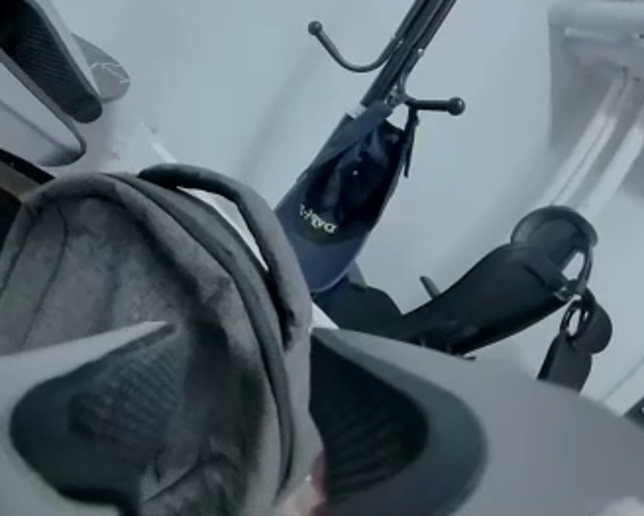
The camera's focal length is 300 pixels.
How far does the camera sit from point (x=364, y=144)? About 392 mm.
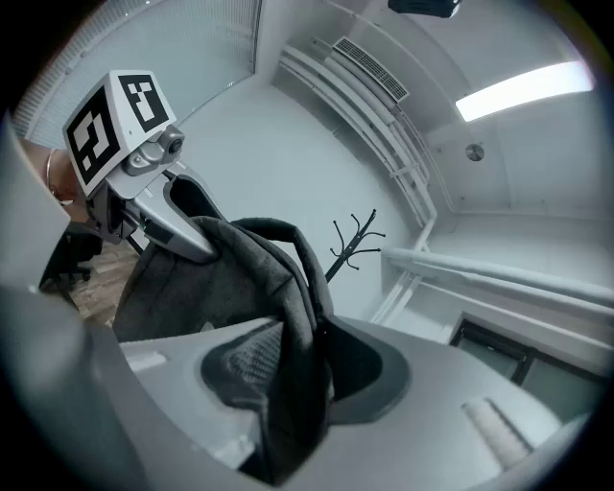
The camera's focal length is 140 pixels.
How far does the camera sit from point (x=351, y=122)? About 1359 mm.
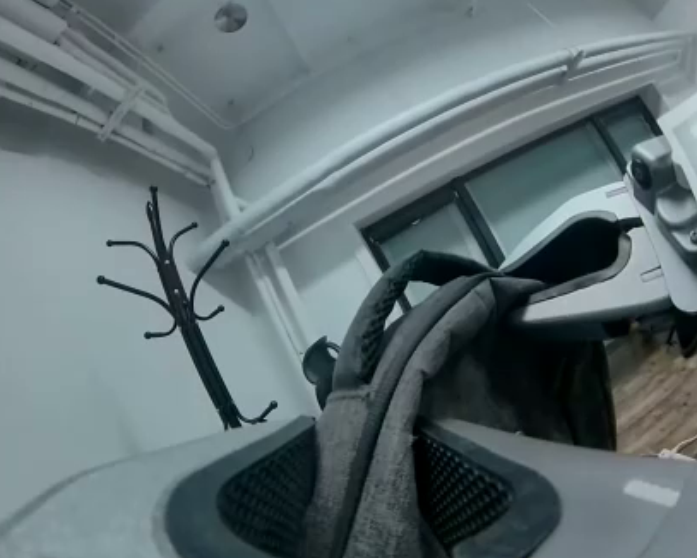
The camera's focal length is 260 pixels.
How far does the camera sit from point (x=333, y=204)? About 2113 mm.
